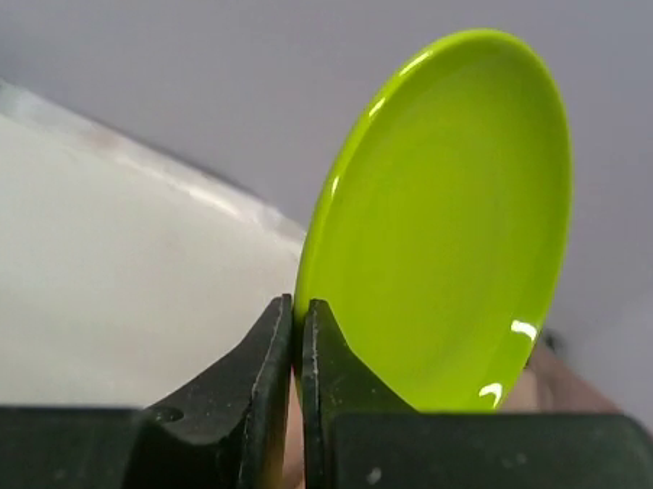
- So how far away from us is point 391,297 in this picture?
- Estimated at 7.9 inches.
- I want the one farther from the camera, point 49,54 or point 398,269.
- Point 49,54 sits farther back.
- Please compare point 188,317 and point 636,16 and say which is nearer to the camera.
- Point 636,16 sits closer.
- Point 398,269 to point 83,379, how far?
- About 13.5 inches.
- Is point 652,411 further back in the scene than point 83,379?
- yes
